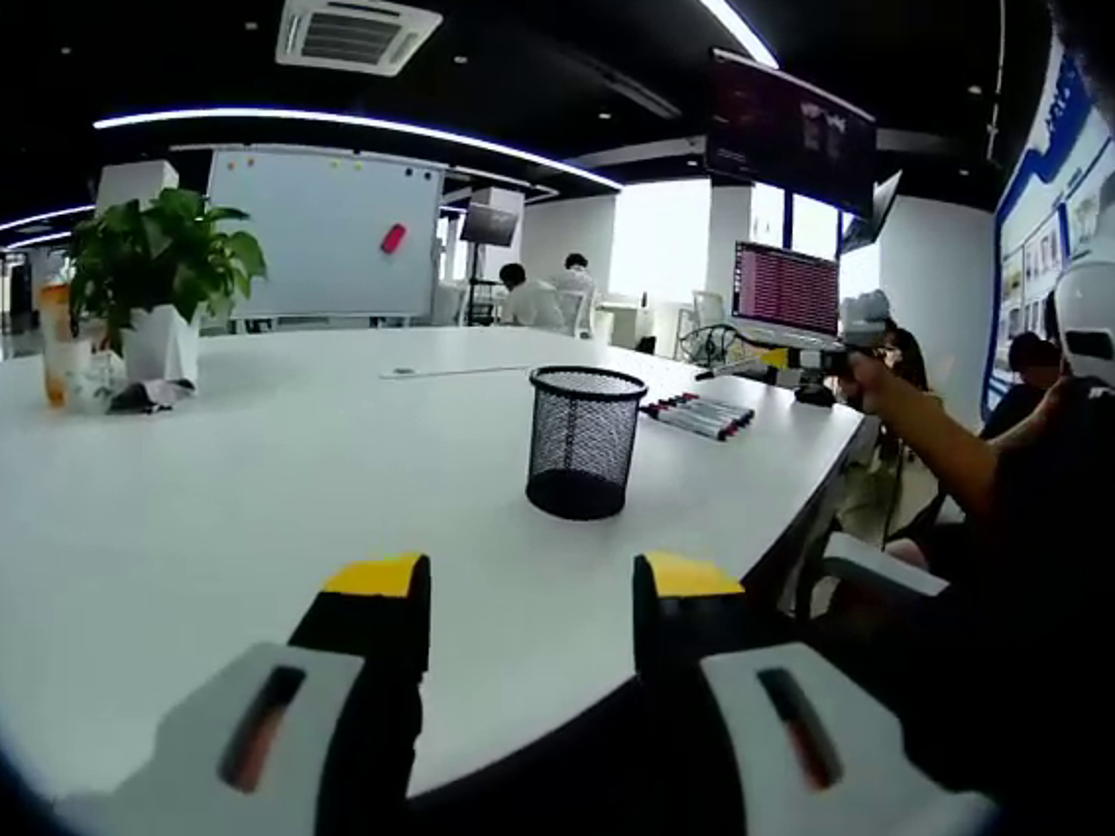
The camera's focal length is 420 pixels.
In the wrist camera's frame, what's the left/right, up/down and forward/back translation from the pen holder located at (x=583, y=406) to the whiteboard located at (x=325, y=209)? [inches] Round it. Positive means right and up and forward. Return JSON.
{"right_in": -28, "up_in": 24, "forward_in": 38}
In the wrist camera's frame, what's the left/right, up/down and forward/back translation from the monitor located at (x=783, y=288) to the whiteboard located at (x=325, y=209)? [inches] Round it. Count right and up and forward as positive. Return JSON.
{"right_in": -56, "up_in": 13, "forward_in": 11}
Does the pen holder located at (x=583, y=406) measure less than 3.9in in width? Return JSON.
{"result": true}
